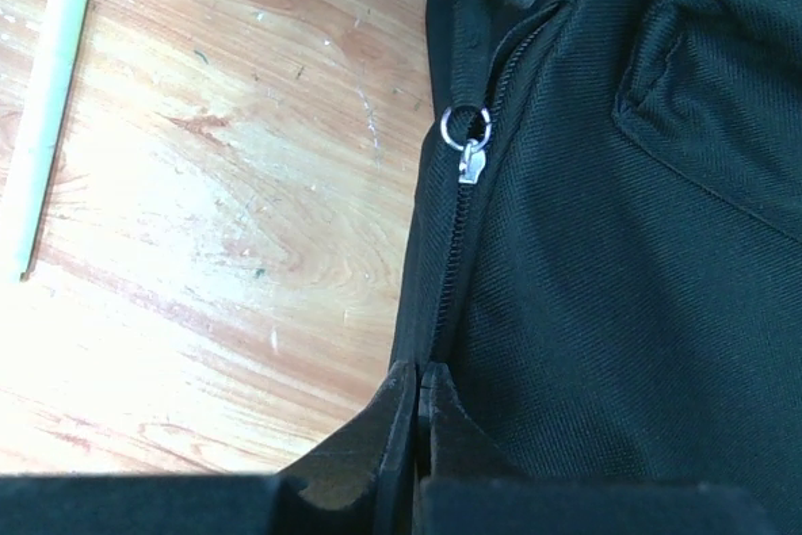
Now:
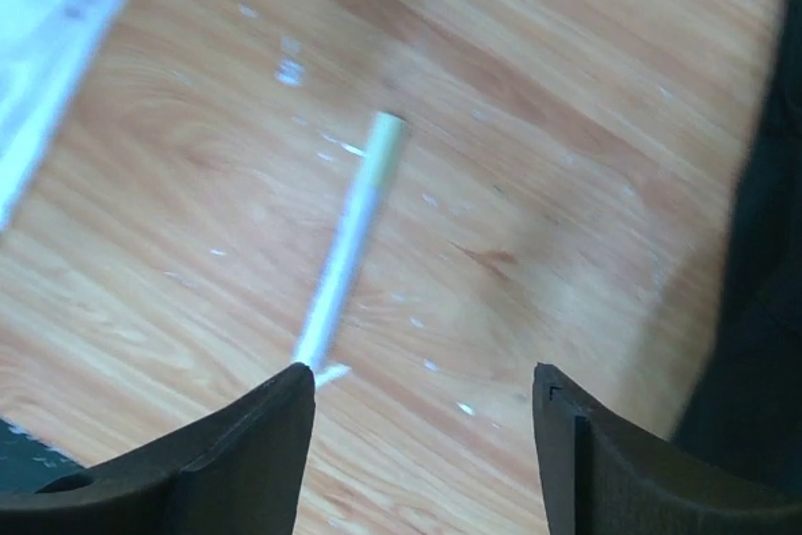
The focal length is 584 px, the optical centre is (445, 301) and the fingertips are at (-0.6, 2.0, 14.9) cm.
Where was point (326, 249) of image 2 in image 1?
[14, 135]
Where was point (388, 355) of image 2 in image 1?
[104, 246]
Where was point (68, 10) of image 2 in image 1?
out of view
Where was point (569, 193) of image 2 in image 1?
[269, 50]
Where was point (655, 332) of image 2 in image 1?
[380, 180]
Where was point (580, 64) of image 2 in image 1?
out of view
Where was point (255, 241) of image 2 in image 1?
out of view
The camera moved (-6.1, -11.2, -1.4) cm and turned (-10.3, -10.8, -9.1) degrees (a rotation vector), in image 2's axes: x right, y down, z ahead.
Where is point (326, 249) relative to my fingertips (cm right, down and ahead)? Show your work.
Match in image 1: (14, 135)
Lens distortion: small
Without the rotation = (14, 135) rotated by (10.3, 10.8, 9.1) degrees = (177, -17)
Parallax in y = -17 − 249 = -266 px
Pixels from centre = -17 − 301 = -318 px
Depth = (focal length × move down − pixels from centre × move ahead) / parallax = (584 × (-11.2) − (-318) × (-1.4)) / (-266) = (-6540.8 − 445.2) / (-266) = -6986 / (-266) = 26.3 cm
Right of the camera = (x − centre x) × depth / focal length = (326 − 445) × 26.3 / 584 = -5.4 cm
Down from the camera = (y − centre y) × depth / focal length = (249 − 301) × 26.3 / 584 = -2.3 cm
Offset = (right, down, depth) − fingertips = (-5.4, -2.3, 26.3) − (-0.6, 2.0, 14.9) = (-4.8, -4.3, 11.4) cm
Would closing now pinch that exact spot? no
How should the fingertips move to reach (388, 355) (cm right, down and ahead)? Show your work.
Match in image 1: (104, 246)
Lens distortion: small
Without the rotation = (104, 246) rotated by (10.3, 10.8, 9.1) degrees = (248, 103)
Parallax in y = 103 − 355 = -252 px
Pixels from centre = 103 − 301 = -198 px
Depth = (focal length × move down − pixels from centre × move ahead) / parallax = (584 × (-11.2) − (-198) × (-1.4)) / (-252) = (-6540.8 − 277.2) / (-252) = -6818 / (-252) = 27.1 cm
Right of the camera = (x − centre x) × depth / focal length = (388 − 445) × 27.1 / 584 = -2.6 cm
Down from the camera = (y − centre y) × depth / focal length = (355 − 301) × 27.1 / 584 = 2.5 cm
Offset = (right, down, depth) − fingertips = (-2.6, 2.5, 27.1) − (-0.6, 2.0, 14.9) = (-2.0, 0.5, 12.2) cm
Would closing now pinch that exact spot? no
